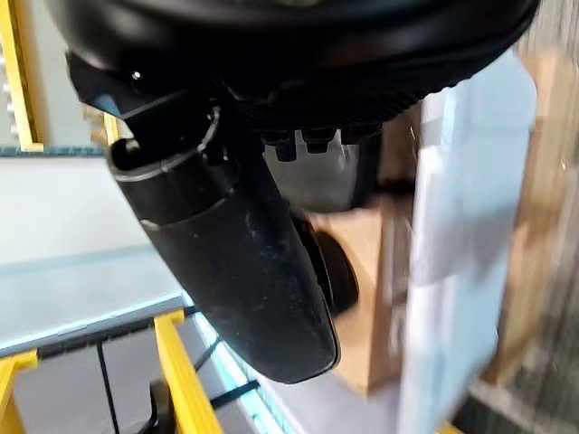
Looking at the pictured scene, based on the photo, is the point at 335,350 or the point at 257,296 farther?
the point at 335,350

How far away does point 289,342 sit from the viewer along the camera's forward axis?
0.293 feet

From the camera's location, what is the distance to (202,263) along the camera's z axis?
6.4 centimetres

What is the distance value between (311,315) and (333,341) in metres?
0.028

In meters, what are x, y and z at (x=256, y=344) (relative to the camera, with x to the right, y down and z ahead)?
(-0.010, 0.038, 0.086)

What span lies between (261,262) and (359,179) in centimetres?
24.5

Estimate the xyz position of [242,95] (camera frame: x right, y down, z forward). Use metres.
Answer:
(-0.009, -0.027, 0.056)

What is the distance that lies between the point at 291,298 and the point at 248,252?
21 mm

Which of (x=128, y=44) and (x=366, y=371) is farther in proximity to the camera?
(x=366, y=371)

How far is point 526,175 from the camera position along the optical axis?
0.397 meters

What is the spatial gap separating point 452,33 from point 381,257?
1.034ft

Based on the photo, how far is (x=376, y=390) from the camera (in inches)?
14.97

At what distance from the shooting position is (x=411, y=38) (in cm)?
4.8

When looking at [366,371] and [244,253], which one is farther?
[366,371]

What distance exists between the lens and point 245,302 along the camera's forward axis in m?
0.074

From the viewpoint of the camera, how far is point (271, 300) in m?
0.076

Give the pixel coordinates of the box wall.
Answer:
(458, 235)

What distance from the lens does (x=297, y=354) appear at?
96mm
